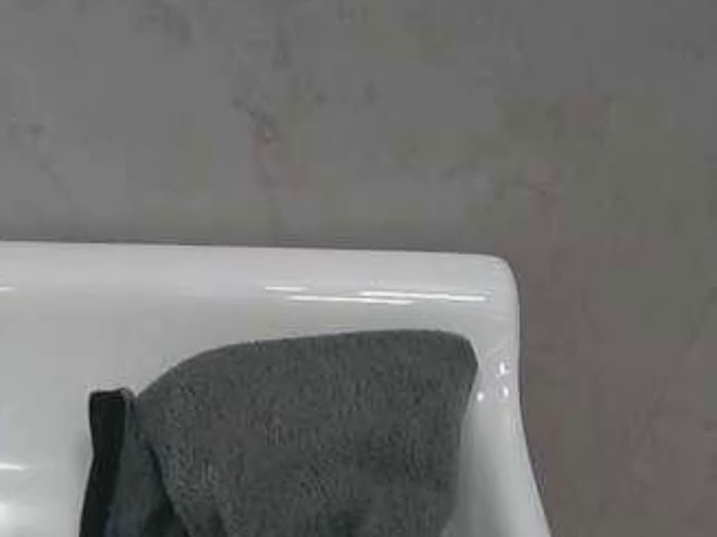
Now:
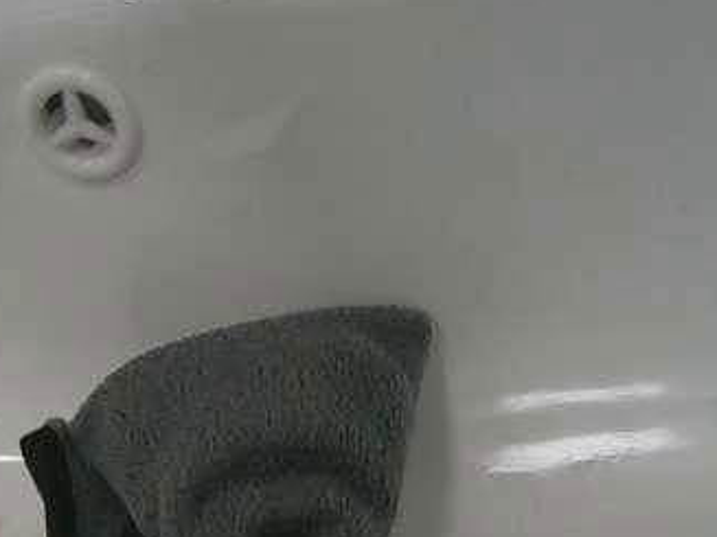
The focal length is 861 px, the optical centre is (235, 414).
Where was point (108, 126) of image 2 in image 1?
out of view
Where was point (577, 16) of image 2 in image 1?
out of view
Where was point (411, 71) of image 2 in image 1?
out of view
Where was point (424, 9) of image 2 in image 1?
out of view
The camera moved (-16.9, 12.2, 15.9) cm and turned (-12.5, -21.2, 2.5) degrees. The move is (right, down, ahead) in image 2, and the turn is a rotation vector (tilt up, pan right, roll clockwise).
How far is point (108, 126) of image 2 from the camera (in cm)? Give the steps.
Same point in image 1: out of view, so can't triangulate
Depth ≈ 19.5 cm
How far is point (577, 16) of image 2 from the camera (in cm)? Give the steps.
Same point in image 1: out of view, so can't triangulate
Depth ≈ 16.1 cm
